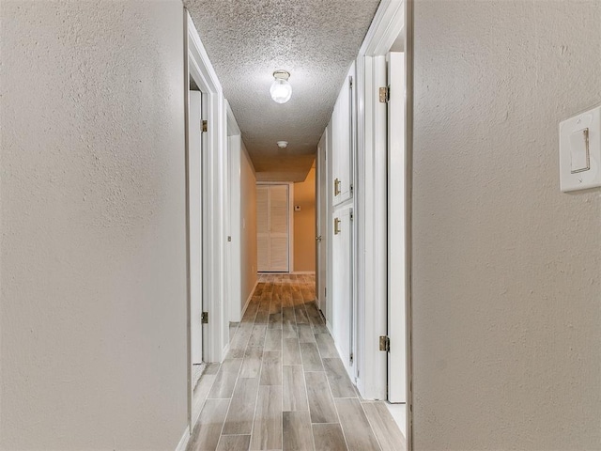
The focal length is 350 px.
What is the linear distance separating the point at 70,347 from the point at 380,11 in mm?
1734

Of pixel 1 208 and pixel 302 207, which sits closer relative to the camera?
pixel 1 208

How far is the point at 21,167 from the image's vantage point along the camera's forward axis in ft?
2.05

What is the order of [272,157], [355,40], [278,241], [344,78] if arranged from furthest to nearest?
[278,241]
[272,157]
[344,78]
[355,40]

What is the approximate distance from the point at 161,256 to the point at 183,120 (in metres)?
0.66

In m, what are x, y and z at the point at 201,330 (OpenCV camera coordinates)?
(-0.73, 0.77, 2.58)

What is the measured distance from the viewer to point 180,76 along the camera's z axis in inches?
62.1

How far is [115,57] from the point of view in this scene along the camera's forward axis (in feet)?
3.16

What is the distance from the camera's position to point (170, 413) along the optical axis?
1.39 metres

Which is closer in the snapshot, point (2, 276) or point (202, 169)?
point (2, 276)

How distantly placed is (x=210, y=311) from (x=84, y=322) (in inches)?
70.2

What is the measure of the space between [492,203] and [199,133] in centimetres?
217

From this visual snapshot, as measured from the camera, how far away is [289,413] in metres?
1.89

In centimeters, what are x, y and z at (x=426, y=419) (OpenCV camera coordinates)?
(43, 65, 118)

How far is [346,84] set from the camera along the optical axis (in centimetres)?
249

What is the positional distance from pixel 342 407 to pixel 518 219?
1.63 meters

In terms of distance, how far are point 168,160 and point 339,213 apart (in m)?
1.73

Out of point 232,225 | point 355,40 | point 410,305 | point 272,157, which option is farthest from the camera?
point 272,157

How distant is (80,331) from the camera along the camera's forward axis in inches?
31.3

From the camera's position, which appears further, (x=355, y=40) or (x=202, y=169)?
(x=202, y=169)

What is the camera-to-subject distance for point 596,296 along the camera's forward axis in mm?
531

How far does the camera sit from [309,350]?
2.91 meters

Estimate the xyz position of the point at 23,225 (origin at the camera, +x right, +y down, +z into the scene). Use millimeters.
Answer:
(-499, -1, 629)
